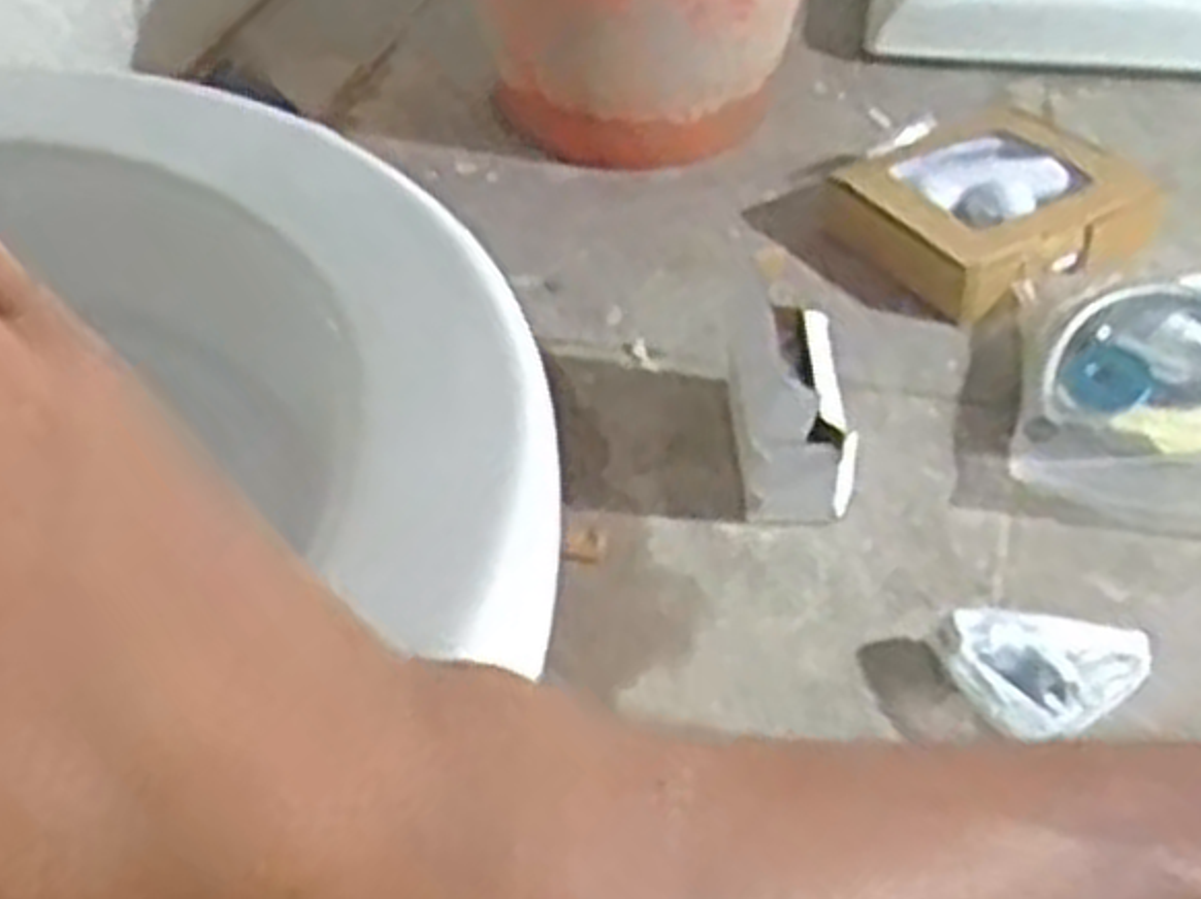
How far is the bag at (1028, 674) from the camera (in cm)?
72.9
